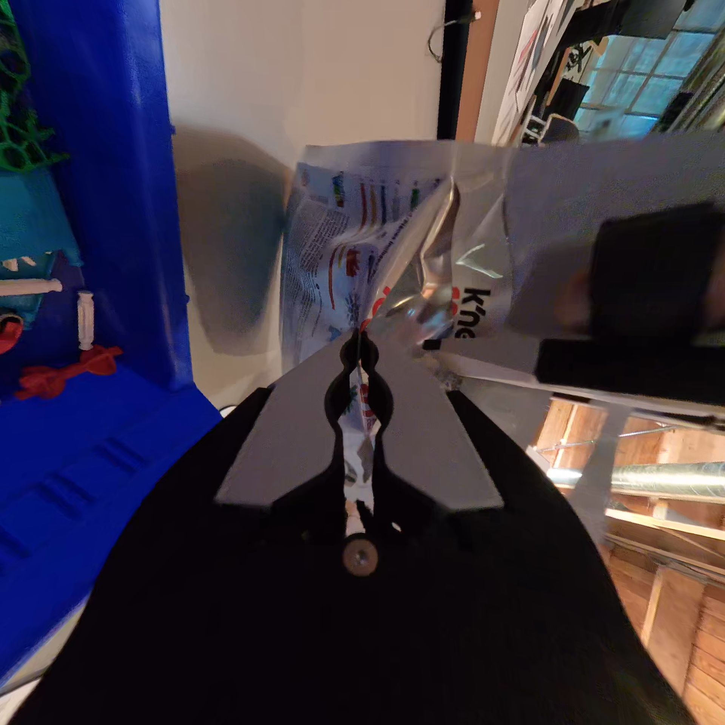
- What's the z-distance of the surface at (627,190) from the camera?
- It's about 4.3 inches away.
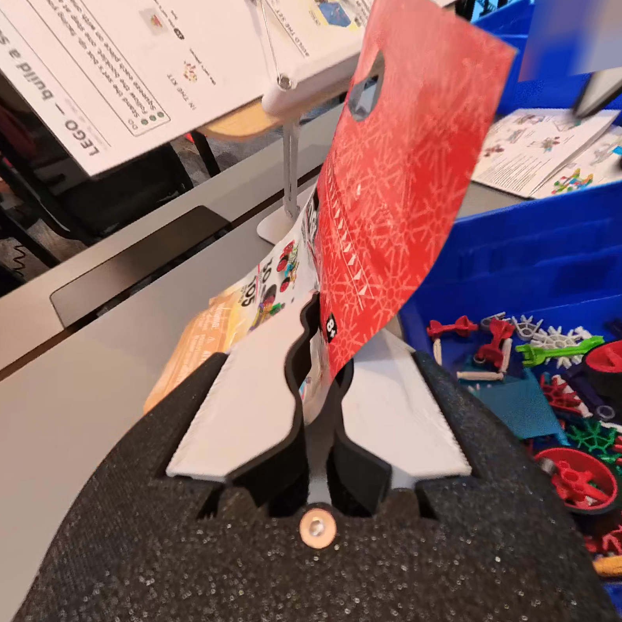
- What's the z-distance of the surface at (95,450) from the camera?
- It's about 11.2 inches away.
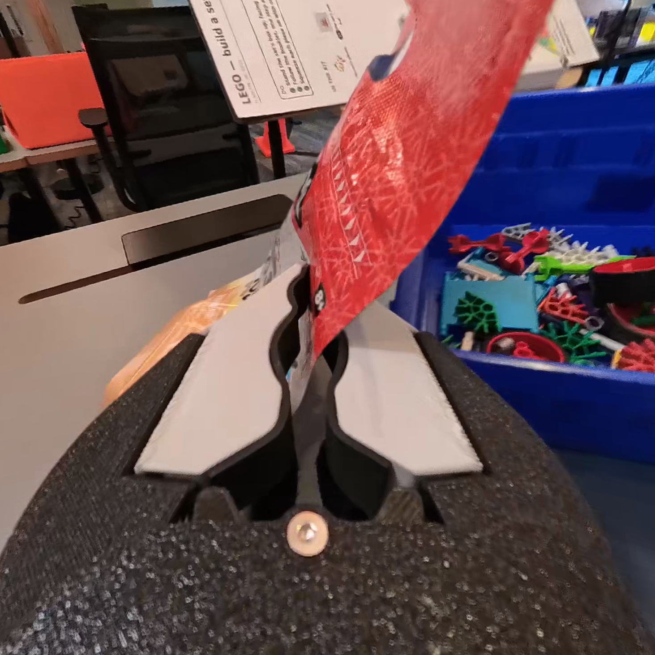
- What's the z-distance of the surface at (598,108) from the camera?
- It's about 9.2 inches away.
